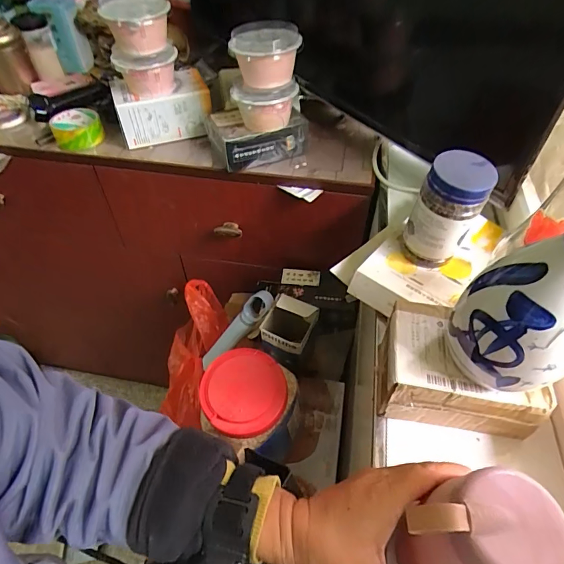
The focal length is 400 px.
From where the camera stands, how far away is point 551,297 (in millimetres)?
254

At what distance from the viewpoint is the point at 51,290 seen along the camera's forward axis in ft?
3.369

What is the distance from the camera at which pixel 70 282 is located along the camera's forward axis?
3.267 feet

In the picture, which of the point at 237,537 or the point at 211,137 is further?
the point at 211,137

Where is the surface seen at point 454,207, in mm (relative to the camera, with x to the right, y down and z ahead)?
(174, -75, 406)

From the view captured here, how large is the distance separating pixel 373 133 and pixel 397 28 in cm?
16.0

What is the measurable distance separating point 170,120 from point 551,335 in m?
0.648

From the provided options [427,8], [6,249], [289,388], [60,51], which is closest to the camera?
[289,388]

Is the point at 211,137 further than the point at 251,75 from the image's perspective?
Yes

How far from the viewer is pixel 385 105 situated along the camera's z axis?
850 mm

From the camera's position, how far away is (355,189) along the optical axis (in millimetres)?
658

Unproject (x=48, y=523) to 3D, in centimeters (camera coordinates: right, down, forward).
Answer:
(-15.9, 16.5, 27.4)

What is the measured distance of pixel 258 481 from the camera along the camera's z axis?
31.0 cm

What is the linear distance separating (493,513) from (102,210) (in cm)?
81.4

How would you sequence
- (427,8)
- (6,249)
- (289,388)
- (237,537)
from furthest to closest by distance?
1. (6,249)
2. (427,8)
3. (289,388)
4. (237,537)

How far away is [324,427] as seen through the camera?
0.676 meters

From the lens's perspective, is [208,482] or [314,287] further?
[314,287]

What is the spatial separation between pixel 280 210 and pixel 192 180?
0.526 feet

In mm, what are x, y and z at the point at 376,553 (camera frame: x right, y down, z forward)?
(64, 184, 274)

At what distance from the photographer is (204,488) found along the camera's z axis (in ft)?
0.954

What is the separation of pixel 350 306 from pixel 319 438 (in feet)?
0.787

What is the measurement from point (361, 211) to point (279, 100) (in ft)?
0.744

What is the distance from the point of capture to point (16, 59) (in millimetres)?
792
